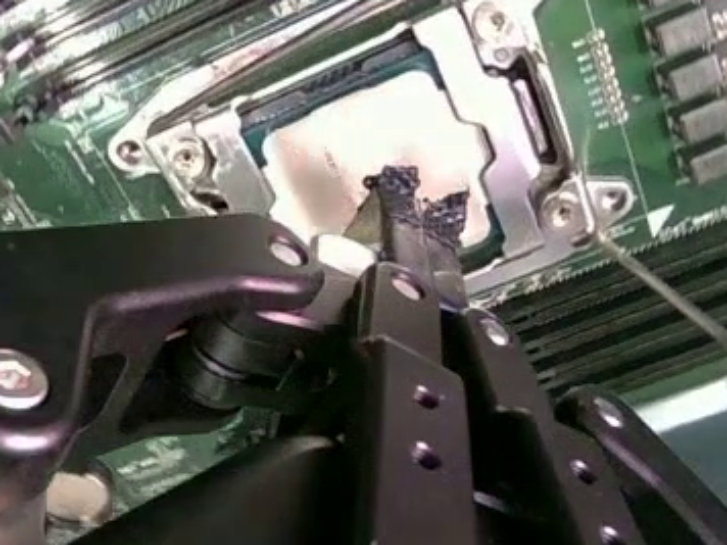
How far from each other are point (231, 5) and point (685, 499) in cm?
12.0

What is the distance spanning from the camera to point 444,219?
0.519 feet

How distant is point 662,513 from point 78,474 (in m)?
0.16

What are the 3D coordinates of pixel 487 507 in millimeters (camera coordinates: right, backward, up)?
(14, -93, -27)

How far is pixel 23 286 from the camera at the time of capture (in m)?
0.08

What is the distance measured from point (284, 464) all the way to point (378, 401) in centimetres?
1.2

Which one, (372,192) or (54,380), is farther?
(372,192)

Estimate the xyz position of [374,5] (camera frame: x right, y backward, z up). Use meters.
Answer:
(0.002, -0.162, 0.053)

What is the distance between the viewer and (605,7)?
166mm

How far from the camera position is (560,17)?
0.17m

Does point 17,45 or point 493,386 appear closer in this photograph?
point 493,386

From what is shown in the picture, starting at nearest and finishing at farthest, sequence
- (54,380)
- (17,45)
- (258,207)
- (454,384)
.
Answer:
(54,380) → (454,384) → (17,45) → (258,207)

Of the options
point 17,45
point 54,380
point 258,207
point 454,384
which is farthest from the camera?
point 258,207

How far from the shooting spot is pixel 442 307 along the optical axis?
13.1cm

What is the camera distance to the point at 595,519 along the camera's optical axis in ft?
0.28

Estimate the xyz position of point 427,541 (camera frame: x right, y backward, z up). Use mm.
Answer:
(6, -70, -23)

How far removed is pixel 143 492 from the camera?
0.23 metres

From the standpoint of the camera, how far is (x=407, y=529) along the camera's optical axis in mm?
70

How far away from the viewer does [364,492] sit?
0.240ft

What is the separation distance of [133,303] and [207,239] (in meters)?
0.02

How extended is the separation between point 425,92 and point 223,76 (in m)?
0.04

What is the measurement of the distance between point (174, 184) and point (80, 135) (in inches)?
0.90

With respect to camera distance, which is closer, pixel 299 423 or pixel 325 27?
pixel 299 423
